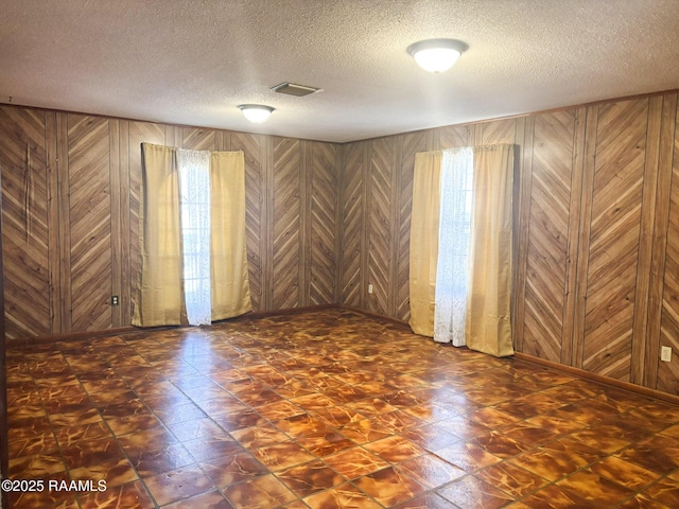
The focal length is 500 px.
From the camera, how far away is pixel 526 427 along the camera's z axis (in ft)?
11.2

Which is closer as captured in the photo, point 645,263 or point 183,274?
point 645,263

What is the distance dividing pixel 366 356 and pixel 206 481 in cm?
260

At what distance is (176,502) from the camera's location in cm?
246

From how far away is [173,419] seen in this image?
11.3 feet

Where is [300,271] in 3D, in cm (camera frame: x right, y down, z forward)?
(-55, 25, 715)

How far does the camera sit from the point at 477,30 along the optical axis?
9.06ft

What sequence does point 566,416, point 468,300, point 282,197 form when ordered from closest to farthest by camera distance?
1. point 566,416
2. point 468,300
3. point 282,197

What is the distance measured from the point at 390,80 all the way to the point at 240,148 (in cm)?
318

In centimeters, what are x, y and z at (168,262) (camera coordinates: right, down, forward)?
(-205, 10, 598)

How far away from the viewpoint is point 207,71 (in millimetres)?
3664

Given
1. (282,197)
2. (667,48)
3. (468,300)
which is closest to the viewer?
(667,48)

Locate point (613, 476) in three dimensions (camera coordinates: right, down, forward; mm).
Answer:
(1531, 1241, 2797)

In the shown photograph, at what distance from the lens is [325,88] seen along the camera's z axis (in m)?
4.09

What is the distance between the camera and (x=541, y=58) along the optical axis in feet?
10.6

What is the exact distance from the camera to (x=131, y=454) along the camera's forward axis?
2.94m

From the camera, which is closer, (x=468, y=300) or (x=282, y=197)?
(x=468, y=300)

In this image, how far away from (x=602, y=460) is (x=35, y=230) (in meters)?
5.46

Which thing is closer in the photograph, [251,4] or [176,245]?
[251,4]

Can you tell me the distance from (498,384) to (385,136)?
358 cm

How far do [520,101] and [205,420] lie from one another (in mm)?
3668

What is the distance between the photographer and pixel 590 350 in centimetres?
450

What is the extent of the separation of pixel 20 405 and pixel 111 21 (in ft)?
8.95
